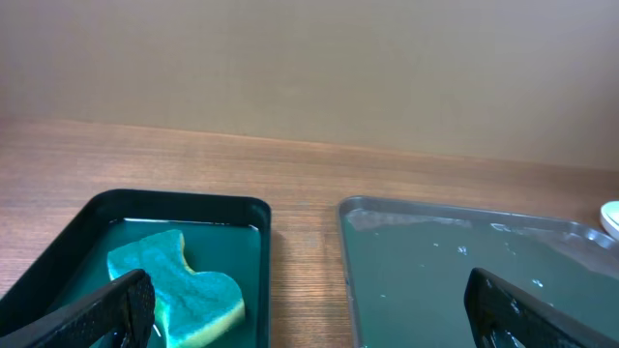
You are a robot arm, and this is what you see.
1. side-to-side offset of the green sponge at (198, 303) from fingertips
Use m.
It's 0.085 m left.
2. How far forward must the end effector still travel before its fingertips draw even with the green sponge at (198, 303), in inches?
Around 4.0 in to go.
